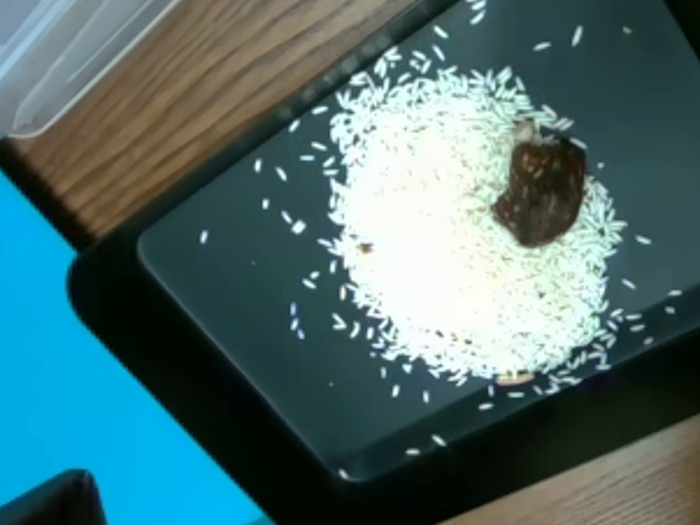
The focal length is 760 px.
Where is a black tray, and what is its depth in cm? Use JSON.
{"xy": [277, 396], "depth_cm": 37.2}
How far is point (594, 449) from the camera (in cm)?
31.9
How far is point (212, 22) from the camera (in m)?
0.296
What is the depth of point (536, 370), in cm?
34.0
